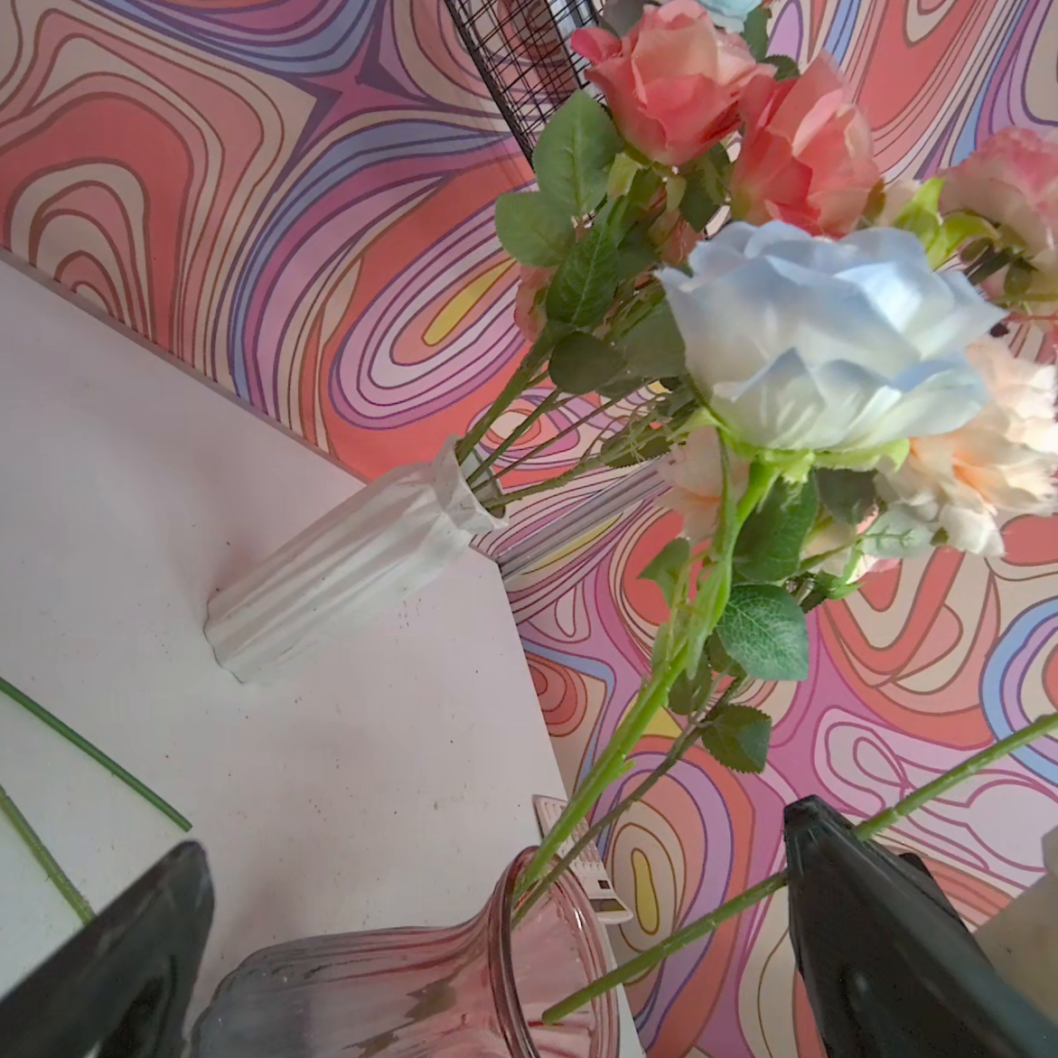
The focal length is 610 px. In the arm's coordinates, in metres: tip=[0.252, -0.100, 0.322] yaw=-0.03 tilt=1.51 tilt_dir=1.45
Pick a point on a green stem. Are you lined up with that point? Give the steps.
Green stem: pixel (10, 810)
Where the gripper would land, going straight down: left of the image
Error right in the image ≈ 0.012 m
Error up in the image ≈ 0.139 m
Image right, in the arm's axes = (cos(yaw), sin(yaw)) = (cos(-0.03), sin(-0.03)) = (1.000, -0.030)
Image up, in the arm's axes = (-sin(yaw), cos(yaw)) = (0.030, 1.000)
Move = error right × image right + error up × image up = 0.012 × (1.000, -0.030) + 0.139 × (0.030, 1.000) = (0.016, 0.139) m
Target = tip + move = (0.252, -0.100) + (0.016, 0.139) = (0.268, 0.039) m
Length of the move = √(0.016² + 0.139²) = 0.140 m
Lined up (within 0.02 m)? 0.140 ≥ 0.02, so no
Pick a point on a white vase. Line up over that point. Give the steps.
White vase: pixel (389, 539)
Where the gripper would land, going straight down: left of the image
Error right in the image ≈ 0.065 m
Error up in the image ≈ 0.288 m
Image right, in the arm's axes = (cos(yaw), sin(yaw)) = (cos(-0.03), sin(-0.03)) = (1.000, -0.030)
Image up, in the arm's axes = (-sin(yaw), cos(yaw)) = (0.030, 1.000)
Move = error right × image right + error up × image up = 0.065 × (1.000, -0.030) + 0.288 × (0.030, 1.000) = (0.074, 0.286) m
Target = tip + move = (0.252, -0.100) + (0.074, 0.286) = (0.326, 0.186) m
Length of the move = √(0.074² + 0.286²) = 0.295 m
Lined up before the move (within 0.02 m)? 0.295 ≥ 0.02, so no
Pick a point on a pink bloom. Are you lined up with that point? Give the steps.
Pink bloom: pixel (805, 178)
Where the gripper would land, going straight down: left of the image
Error right in the image ≈ 0.009 m
Error up in the image ≈ 0.225 m
Image right, in the arm's axes = (cos(yaw), sin(yaw)) = (cos(-0.03), sin(-0.03)) = (1.000, -0.030)
Image up, in the arm's axes = (-sin(yaw), cos(yaw)) = (0.030, 1.000)
Move = error right × image right + error up × image up = 0.009 × (1.000, -0.030) + 0.225 × (0.030, 1.000) = (0.016, 0.225) m
Target = tip + move = (0.252, -0.100) + (0.016, 0.225) = (0.268, 0.125) m
Length of the move = √(0.016² + 0.225²) = 0.226 m
Lined up (within 0.02 m)? 0.226 ≥ 0.02, so no
